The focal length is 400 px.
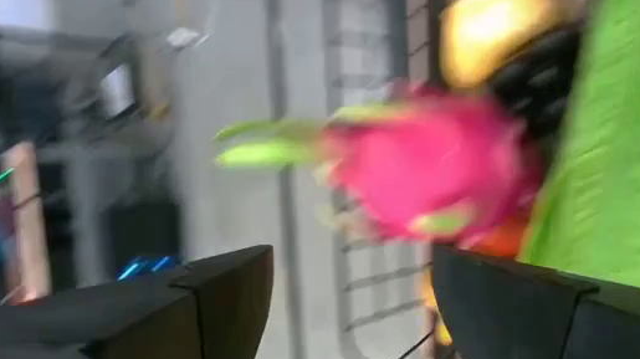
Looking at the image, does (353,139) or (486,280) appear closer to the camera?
(486,280)

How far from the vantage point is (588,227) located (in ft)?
0.577

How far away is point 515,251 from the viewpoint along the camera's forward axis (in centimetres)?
26.5

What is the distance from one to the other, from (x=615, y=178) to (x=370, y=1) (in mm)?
346

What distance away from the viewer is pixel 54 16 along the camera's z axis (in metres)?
2.136

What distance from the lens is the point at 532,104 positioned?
26.4 cm

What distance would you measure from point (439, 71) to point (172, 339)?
33.9 centimetres

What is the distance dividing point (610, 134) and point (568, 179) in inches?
0.99

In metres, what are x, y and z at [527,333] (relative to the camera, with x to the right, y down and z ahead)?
(0.037, 0.027, 0.070)

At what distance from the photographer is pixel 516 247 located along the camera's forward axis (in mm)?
265

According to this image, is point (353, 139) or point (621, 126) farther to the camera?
point (353, 139)

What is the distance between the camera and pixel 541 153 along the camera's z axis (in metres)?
0.264

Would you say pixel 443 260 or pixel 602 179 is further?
pixel 602 179

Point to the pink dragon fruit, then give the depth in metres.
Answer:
[433, 168], 0.233 metres

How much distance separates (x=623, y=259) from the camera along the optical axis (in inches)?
6.77

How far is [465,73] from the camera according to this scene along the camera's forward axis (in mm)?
287

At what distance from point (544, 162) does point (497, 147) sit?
5.7 centimetres

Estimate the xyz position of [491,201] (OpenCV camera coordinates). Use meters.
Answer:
(0.099, 0.013, 0.232)
